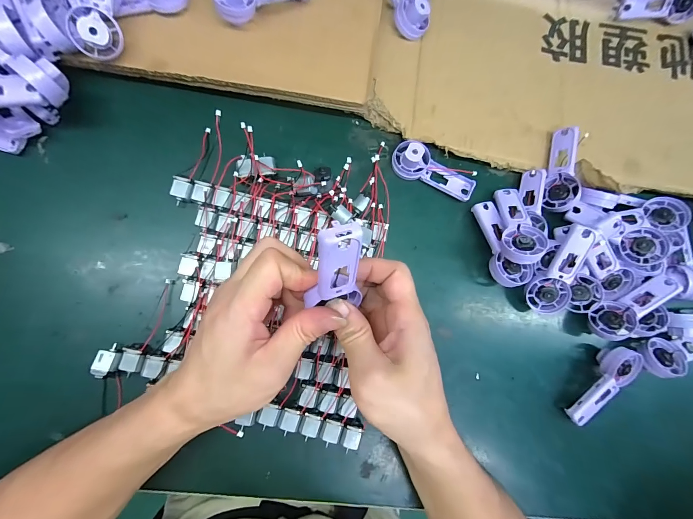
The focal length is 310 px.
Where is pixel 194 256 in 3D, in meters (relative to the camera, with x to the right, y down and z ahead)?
(-0.142, -0.003, 0.293)

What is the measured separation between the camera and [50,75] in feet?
0.861

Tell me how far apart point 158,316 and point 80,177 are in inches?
6.27

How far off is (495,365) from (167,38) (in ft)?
1.543

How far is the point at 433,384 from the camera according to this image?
20.1 centimetres

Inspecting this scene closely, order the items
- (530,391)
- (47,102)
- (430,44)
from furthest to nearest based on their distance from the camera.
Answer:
(430,44) → (530,391) → (47,102)

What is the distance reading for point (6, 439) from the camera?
10.20 inches

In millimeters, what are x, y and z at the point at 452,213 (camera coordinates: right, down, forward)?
(118, -52, 346)

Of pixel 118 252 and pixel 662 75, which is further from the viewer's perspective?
pixel 662 75

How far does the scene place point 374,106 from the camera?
13.46 inches

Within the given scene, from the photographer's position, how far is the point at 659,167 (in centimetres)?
36.6

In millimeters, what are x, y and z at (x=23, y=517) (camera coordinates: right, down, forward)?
(-202, 162, 195)

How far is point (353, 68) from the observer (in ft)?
1.068

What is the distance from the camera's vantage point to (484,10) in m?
0.382

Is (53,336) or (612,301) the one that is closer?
(53,336)

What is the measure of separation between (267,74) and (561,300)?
1.242 ft

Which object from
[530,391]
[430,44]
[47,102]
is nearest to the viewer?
[47,102]

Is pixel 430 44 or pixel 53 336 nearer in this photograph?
pixel 53 336

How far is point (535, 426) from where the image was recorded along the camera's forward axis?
0.325 meters

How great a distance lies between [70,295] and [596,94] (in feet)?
2.001

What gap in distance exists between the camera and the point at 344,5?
1.094ft

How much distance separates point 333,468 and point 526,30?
1.789 feet

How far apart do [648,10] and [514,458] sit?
544 mm
